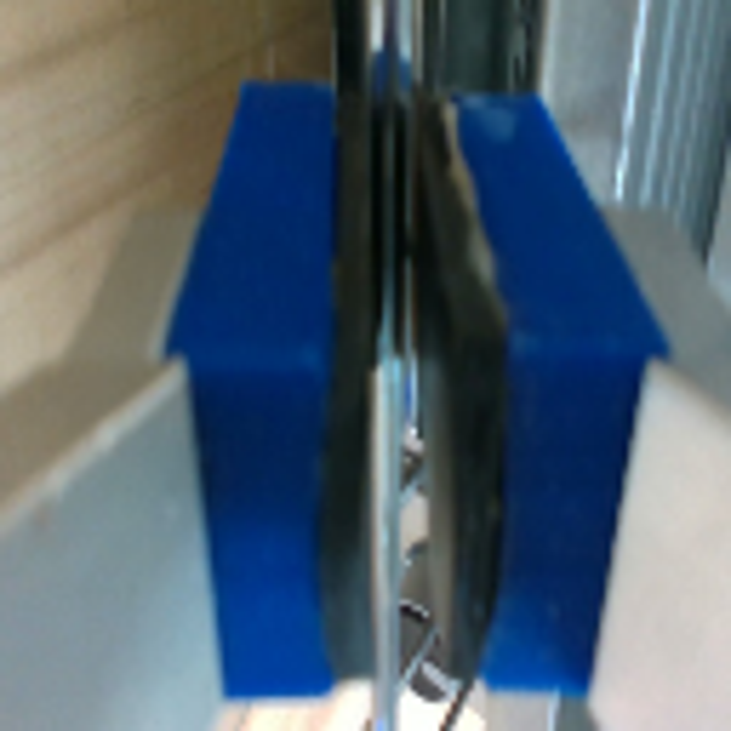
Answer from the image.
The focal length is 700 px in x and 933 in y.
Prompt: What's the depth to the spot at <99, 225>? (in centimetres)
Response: 16.3 centimetres

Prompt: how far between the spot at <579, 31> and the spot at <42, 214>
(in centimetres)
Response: 20.5 centimetres

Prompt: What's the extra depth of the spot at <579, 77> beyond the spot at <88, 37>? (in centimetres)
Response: 12.7 centimetres

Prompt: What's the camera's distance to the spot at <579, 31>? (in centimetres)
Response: 27.2 centimetres

